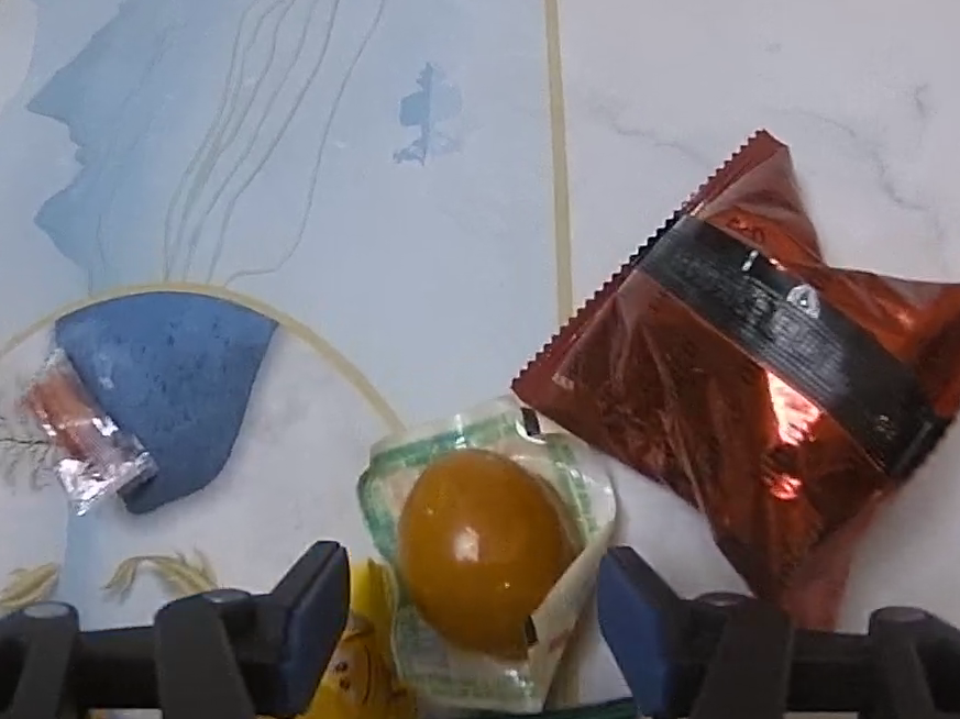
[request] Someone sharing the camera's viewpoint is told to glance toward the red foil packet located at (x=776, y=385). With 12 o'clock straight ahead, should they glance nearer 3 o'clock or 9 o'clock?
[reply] 3 o'clock
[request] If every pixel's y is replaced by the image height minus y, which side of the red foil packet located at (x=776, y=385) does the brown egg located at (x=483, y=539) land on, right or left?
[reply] left
